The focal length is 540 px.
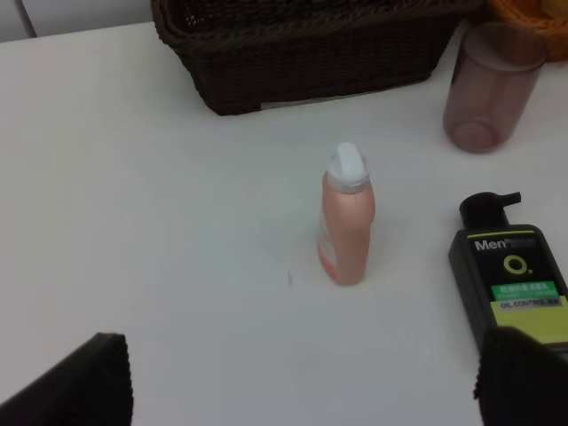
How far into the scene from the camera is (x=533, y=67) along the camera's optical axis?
0.411 metres

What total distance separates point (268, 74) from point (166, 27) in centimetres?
9.7

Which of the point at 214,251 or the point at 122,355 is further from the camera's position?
the point at 214,251

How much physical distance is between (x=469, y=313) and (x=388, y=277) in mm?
66

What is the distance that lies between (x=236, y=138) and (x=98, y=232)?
154 millimetres

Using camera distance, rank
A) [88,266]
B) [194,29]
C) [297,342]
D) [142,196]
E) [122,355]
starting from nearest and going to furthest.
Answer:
[122,355] → [297,342] → [88,266] → [142,196] → [194,29]

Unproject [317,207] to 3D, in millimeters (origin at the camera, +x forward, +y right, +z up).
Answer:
(466, 25, 8)

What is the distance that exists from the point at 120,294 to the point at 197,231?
0.080 m

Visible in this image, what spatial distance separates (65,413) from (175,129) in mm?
456

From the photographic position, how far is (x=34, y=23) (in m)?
0.647

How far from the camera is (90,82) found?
1.875 feet

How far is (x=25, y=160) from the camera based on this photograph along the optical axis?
19.92 inches

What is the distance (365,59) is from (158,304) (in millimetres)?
289

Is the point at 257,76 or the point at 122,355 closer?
the point at 122,355

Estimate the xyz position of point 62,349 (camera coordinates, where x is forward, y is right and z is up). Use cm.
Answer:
(39.4, -16.4, -9.6)

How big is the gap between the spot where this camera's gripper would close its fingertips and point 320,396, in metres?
0.262

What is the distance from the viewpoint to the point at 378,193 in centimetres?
47.3

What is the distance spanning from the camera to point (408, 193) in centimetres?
47.3

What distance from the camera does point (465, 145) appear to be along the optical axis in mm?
492

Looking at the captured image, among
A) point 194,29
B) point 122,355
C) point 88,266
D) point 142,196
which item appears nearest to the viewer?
point 122,355

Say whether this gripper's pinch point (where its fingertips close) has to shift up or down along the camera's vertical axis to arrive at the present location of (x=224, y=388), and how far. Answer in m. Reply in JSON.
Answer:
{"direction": "down", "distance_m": 0.089}

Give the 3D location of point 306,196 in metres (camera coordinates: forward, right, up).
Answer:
(0.473, 0.016, 0.018)

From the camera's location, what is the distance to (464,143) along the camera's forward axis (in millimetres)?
491

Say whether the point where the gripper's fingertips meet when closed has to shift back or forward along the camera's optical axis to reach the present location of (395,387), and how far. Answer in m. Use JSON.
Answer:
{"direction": "forward", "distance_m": 0.248}

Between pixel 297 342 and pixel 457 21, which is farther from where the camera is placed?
pixel 457 21

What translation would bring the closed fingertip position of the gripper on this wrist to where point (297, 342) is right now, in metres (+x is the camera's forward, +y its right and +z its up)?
(0.269, 0.003, -0.061)

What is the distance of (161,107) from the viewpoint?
546 mm
